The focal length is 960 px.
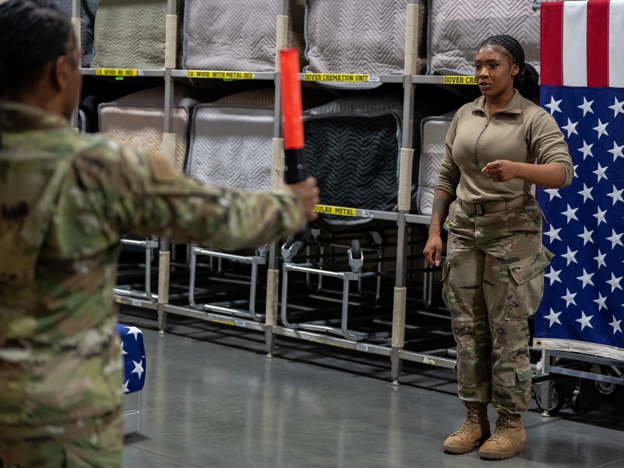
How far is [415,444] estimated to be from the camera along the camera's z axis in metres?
4.47

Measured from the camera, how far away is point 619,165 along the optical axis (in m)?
4.62

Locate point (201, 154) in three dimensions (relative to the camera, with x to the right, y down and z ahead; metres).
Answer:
(-0.78, -0.56, 6.79)

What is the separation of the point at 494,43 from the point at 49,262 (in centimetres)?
287

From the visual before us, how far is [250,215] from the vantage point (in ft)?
5.98

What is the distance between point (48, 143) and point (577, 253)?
3547 millimetres

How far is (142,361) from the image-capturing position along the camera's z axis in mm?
4422

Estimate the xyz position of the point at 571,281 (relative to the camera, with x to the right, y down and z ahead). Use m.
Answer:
(1.30, 0.24, 4.81)

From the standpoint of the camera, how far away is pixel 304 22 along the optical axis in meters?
6.04

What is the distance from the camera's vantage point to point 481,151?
4149 millimetres

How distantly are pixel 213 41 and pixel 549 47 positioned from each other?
2674mm

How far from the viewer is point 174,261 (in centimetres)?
920

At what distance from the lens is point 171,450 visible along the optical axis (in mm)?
4280

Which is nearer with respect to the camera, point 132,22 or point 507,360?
point 507,360

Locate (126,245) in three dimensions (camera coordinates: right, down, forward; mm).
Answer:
(-1476, 89, 7667)

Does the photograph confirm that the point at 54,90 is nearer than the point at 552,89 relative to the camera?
Yes

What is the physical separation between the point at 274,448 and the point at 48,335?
2750mm

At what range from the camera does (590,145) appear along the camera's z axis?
15.4 feet

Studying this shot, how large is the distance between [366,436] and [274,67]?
2.73 m

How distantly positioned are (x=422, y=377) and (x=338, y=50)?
2071mm

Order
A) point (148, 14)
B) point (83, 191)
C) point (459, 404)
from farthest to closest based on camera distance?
point (148, 14) > point (459, 404) > point (83, 191)

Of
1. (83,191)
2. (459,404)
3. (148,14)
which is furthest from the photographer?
(148,14)

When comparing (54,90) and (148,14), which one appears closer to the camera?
(54,90)
